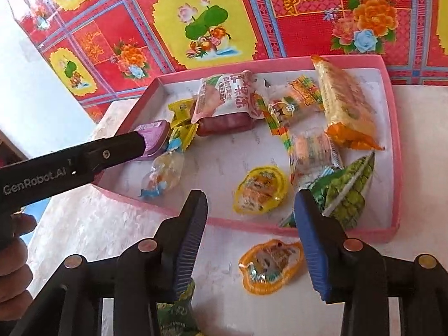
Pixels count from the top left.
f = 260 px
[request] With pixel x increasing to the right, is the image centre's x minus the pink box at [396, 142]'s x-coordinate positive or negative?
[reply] negative
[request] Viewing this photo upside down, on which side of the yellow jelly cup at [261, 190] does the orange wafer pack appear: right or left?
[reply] left
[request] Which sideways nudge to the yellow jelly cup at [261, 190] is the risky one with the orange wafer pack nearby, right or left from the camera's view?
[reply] right
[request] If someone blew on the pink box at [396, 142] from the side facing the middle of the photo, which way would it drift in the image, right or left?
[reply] right
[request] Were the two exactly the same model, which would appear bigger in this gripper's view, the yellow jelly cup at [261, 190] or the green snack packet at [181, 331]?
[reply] the green snack packet
